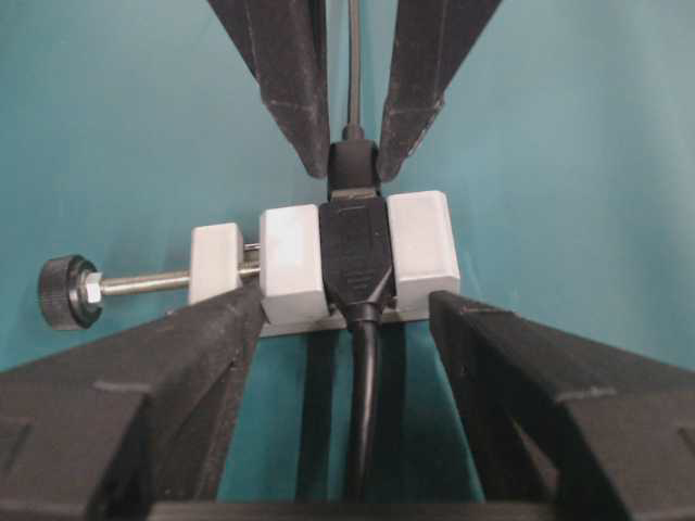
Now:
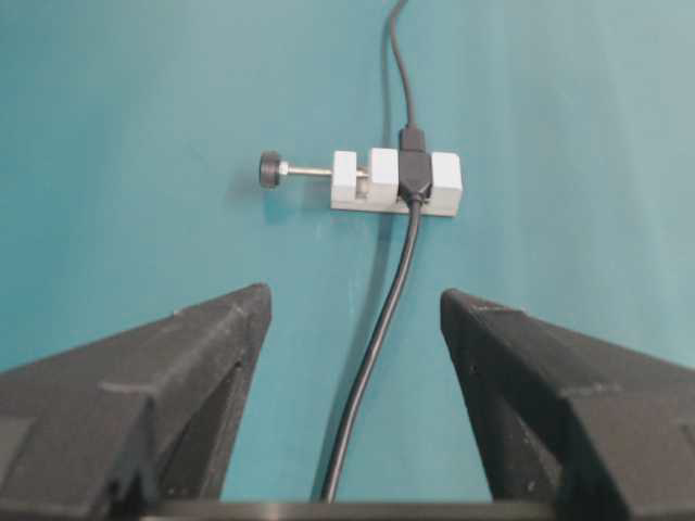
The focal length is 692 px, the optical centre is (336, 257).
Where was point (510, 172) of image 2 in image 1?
[565, 182]
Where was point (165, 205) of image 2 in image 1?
out of view
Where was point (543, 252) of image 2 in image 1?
hidden
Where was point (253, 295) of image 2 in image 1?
moved
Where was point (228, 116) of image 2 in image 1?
[30, 161]
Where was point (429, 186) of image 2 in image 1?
[390, 278]
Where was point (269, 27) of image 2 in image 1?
out of view
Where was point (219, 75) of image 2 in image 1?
[22, 81]
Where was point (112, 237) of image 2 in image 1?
out of view
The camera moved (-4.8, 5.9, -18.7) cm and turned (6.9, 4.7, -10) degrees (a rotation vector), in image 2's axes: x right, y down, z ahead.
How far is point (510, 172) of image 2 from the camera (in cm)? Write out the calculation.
Match in image 1: (565, 182)
Lens distortion: small
Without the rotation = (565, 182) rotated by (-6.9, -4.7, 10) degrees = (505, 301)
Shift in y = 301 - 172 = 129 px
Pixels from centre = 301 - 257 = 44 px
Depth = (focal length * move down - pixels from centre * move ahead) / shift = (692 * 5.9 - 44 * (-18.7)) / 129 = (4082.8 - (-822.8)) / 129 = 4905.6 / 129 = 38.0 cm
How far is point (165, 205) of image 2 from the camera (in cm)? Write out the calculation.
Match in image 1: out of view, so can't triangulate
Estimated depth ~ 35.6 cm
